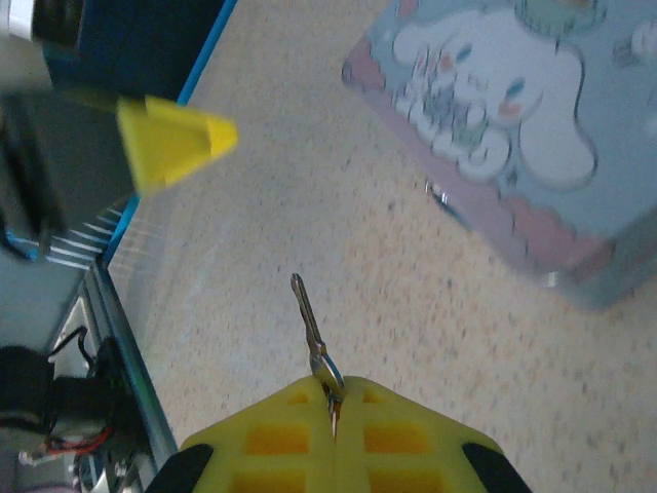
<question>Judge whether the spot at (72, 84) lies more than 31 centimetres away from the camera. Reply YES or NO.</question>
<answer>YES</answer>
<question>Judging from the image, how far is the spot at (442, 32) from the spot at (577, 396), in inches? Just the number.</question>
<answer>6.9</answer>
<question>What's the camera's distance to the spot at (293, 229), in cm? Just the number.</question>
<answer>34.0</answer>
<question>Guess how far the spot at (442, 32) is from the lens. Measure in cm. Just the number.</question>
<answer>18.5</answer>
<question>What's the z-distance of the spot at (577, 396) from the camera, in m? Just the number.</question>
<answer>0.174</answer>
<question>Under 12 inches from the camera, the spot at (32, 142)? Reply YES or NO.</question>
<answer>YES</answer>
